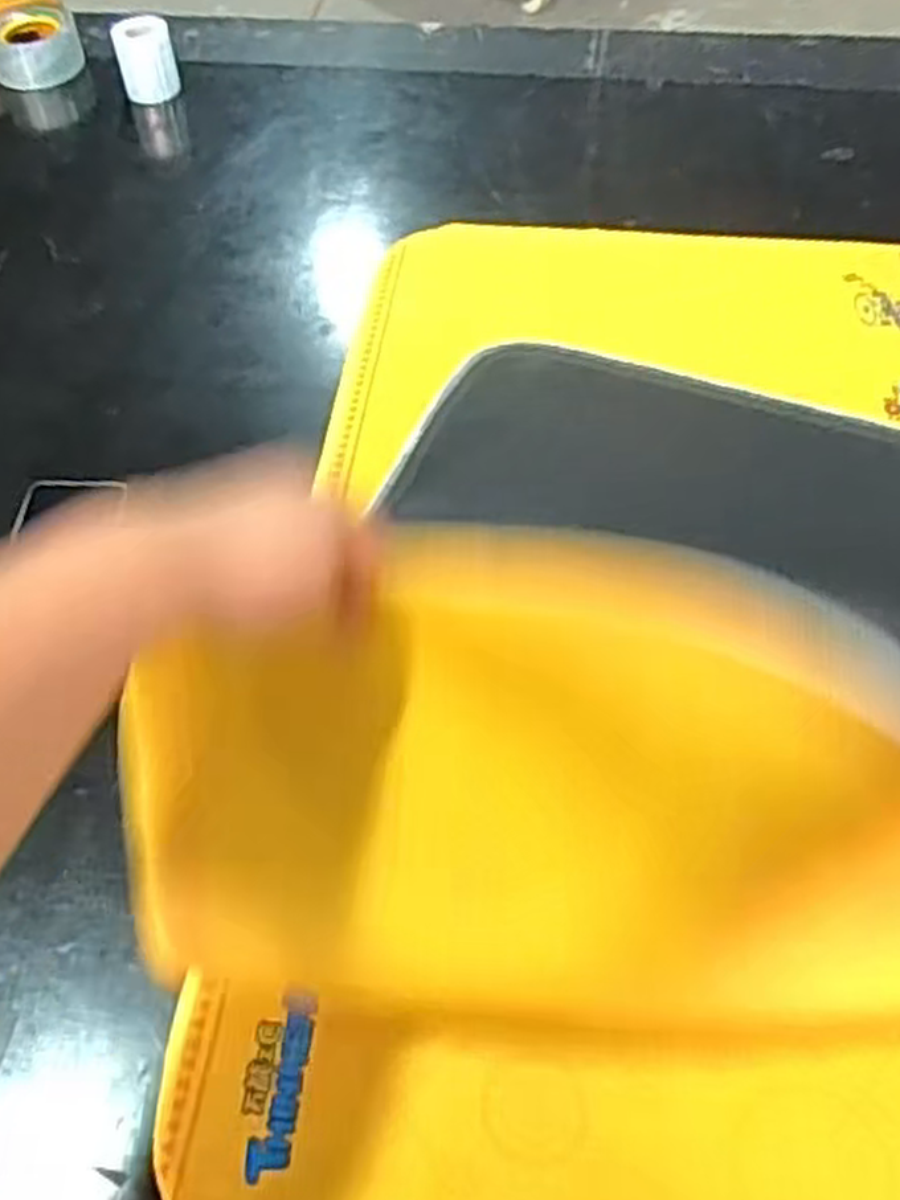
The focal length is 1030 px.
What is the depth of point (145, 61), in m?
1.08
